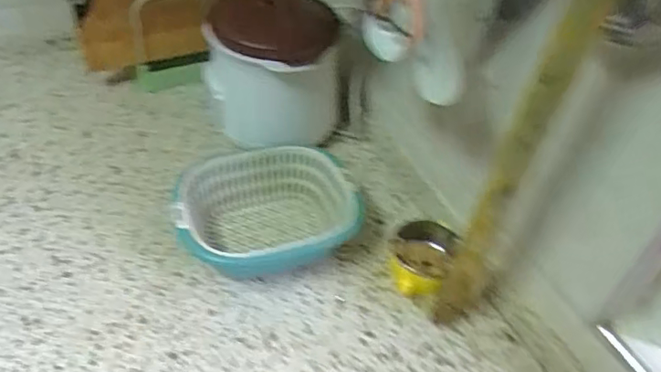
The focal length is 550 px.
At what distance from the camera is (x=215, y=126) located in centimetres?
90.4

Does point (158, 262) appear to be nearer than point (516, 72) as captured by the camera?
No

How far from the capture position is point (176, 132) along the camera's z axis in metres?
0.92

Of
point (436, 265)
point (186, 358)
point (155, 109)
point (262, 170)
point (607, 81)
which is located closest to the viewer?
point (607, 81)

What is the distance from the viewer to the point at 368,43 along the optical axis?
1.962ft

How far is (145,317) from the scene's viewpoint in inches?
26.21

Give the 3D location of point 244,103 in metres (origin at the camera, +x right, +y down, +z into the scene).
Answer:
(-0.133, -0.127, 0.841)

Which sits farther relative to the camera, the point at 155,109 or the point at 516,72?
the point at 155,109

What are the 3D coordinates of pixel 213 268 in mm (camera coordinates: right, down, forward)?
(-154, 108, 722)

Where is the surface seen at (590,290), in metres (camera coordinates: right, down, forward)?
(0.279, 0.112, 0.584)

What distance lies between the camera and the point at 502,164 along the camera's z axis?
1.732ft

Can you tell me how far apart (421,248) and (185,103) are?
1.639ft

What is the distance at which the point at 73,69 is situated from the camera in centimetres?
99.7

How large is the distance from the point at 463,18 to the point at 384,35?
0.306ft

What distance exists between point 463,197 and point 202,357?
39.2 cm

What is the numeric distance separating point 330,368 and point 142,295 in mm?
253

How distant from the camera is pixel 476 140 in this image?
715 millimetres

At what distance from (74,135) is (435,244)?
0.60 meters

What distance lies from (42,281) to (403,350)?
0.46 metres

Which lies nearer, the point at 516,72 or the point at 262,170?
the point at 516,72

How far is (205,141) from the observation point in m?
0.90

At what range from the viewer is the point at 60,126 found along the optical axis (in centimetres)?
90.0

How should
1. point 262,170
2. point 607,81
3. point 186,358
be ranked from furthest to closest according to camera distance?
point 262,170
point 186,358
point 607,81
